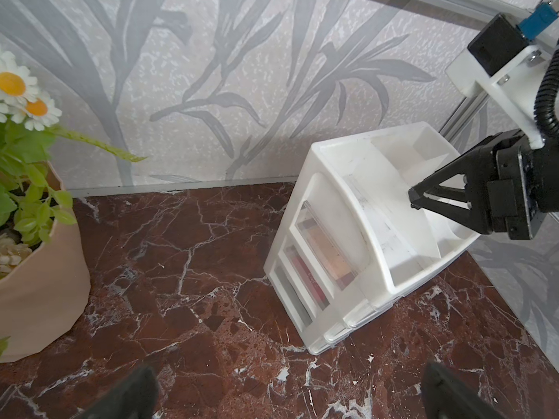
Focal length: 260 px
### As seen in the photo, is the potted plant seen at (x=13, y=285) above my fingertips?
Yes.

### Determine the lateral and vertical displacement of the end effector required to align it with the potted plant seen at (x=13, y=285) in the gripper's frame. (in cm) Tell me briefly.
It's 23.4 cm to the left and 5.6 cm down.

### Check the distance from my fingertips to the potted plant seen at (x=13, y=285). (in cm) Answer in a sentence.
From the end effector fingertips to the potted plant seen at (x=13, y=285) it is 26.8 cm.

